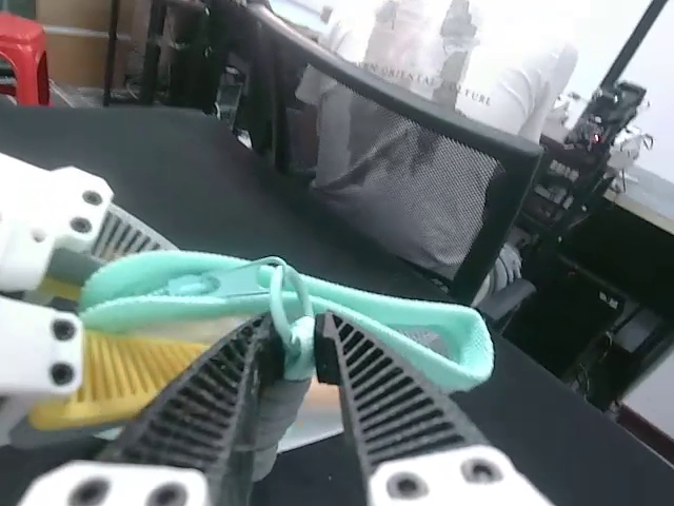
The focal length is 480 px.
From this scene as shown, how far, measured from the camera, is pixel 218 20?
192.0 centimetres

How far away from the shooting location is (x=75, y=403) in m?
0.115

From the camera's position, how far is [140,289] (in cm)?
13.6

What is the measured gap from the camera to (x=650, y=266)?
51.96 inches

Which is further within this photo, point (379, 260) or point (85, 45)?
point (85, 45)

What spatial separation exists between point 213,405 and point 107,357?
52mm

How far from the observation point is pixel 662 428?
1489mm

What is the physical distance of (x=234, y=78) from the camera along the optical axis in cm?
205.1

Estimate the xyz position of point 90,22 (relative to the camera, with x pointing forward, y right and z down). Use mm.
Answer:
(2073, -1042, -969)

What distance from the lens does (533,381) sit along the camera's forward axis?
0.454 m

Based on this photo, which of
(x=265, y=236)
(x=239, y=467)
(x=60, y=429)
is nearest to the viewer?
(x=239, y=467)

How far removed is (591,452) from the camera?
402 millimetres

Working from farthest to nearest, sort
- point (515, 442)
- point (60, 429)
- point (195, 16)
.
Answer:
point (195, 16) > point (515, 442) > point (60, 429)

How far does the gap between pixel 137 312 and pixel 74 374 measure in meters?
0.023

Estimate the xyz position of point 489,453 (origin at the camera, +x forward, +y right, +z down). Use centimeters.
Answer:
(7.9, 2.6, 3.4)

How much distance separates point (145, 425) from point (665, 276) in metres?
1.555

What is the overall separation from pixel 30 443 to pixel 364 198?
2.087 ft

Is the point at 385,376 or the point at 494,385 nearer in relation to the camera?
the point at 385,376

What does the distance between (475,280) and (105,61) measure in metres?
2.130

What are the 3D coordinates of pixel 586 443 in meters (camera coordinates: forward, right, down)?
(0.409, 0.218, 0.168)

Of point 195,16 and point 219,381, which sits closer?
point 219,381

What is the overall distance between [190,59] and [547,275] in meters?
1.641

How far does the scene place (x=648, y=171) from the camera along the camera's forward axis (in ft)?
4.757
